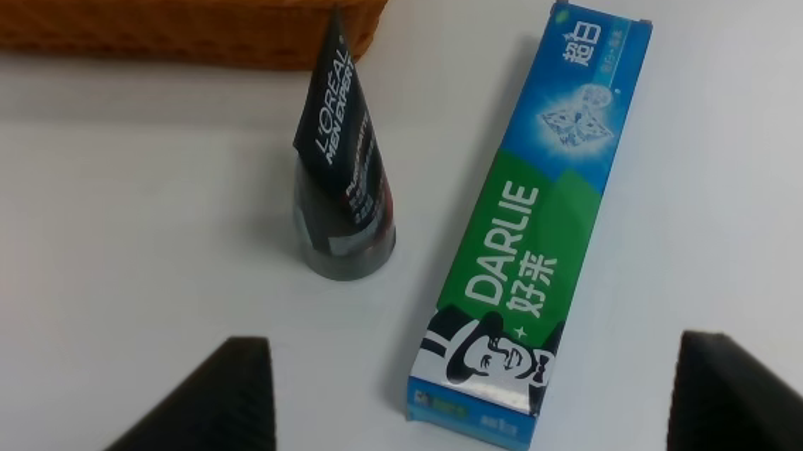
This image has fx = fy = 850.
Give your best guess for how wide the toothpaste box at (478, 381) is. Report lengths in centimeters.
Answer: around 5.4 cm
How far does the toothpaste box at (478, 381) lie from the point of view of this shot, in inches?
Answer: around 13.6 in
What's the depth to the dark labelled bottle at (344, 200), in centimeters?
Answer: around 36.2 cm
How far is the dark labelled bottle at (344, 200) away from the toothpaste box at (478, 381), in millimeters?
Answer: around 94 mm
